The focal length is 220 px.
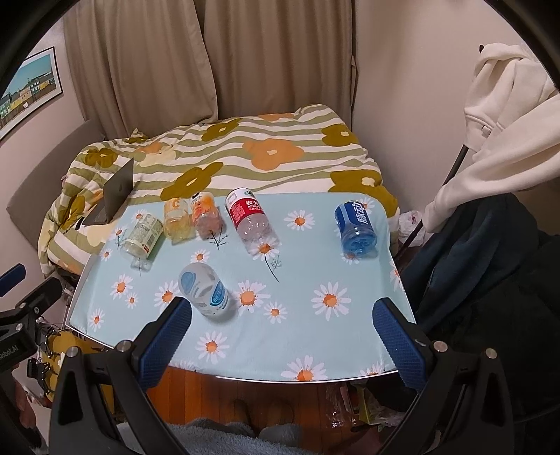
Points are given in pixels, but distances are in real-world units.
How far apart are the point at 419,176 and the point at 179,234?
0.89m

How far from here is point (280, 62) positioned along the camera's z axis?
110.7cm

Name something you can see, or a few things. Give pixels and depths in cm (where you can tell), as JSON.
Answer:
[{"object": "clear plastic cup", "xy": [205, 296]}, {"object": "daisy-print bench", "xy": [350, 336], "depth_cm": 29.1}]

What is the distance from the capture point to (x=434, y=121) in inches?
21.93

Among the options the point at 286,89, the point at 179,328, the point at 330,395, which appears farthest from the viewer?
the point at 286,89

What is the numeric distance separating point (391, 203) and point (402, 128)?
49.9cm

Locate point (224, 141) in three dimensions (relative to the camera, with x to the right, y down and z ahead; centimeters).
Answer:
(-29.5, -51.5, 103.2)

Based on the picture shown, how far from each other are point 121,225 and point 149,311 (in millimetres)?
302

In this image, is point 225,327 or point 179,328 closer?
point 179,328

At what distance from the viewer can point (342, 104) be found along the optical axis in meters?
1.29

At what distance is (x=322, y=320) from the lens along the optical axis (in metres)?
0.31

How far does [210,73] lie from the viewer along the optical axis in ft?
3.36

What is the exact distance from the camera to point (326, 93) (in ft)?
4.29

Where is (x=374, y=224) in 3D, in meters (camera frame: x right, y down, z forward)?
(0.188, -0.028, 0.400)

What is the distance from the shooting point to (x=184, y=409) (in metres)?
0.73

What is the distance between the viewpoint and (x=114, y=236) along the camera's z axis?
17.78 inches

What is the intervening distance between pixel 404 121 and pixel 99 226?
4.885ft

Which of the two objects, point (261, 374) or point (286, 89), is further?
point (286, 89)
